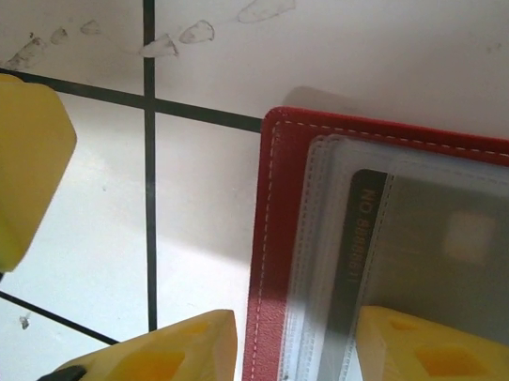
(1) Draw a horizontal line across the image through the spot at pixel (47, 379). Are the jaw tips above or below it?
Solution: Above
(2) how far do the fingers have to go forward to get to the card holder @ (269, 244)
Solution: 0.6 in
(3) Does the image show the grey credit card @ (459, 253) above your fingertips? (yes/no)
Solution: Yes
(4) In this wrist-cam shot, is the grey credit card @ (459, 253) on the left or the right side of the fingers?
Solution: Right
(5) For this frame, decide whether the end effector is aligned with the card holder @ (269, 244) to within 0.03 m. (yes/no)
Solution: Yes
